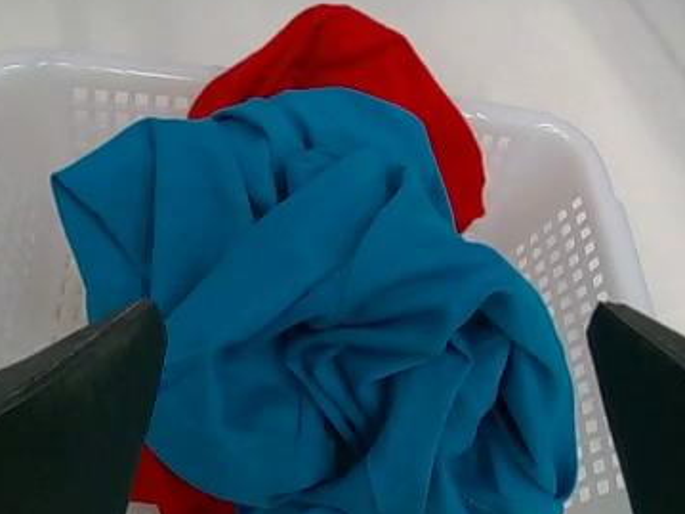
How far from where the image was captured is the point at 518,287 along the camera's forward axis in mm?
247

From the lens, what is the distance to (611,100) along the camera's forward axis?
0.619 m

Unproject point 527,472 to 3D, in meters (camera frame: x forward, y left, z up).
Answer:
(0.299, -0.075, -0.087)

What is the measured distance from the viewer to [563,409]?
29.2 cm

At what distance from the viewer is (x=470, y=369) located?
26.4 cm

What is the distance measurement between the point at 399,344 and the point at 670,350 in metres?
0.144

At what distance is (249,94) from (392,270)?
0.517ft

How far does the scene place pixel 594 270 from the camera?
1.319ft

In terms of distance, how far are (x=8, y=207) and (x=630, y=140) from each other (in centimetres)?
46.4

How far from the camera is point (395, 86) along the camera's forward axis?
1.325 ft

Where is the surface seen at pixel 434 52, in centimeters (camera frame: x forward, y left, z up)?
(60.5, -7.6, 16.9)

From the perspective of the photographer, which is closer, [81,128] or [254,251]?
[254,251]

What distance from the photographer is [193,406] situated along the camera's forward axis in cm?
25.4

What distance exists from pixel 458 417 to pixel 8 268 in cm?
25.6

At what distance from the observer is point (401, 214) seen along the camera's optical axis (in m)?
0.262

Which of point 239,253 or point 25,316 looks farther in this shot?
point 25,316

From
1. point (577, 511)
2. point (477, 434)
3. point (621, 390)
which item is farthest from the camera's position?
point (577, 511)

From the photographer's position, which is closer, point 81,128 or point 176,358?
point 176,358

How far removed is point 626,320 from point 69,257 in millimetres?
378

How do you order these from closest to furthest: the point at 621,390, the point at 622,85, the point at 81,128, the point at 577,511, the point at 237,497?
the point at 621,390 < the point at 237,497 < the point at 577,511 < the point at 81,128 < the point at 622,85

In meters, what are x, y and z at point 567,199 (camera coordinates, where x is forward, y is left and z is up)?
(0.433, -0.134, 0.034)

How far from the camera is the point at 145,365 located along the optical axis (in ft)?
0.466

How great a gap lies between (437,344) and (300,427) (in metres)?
0.066
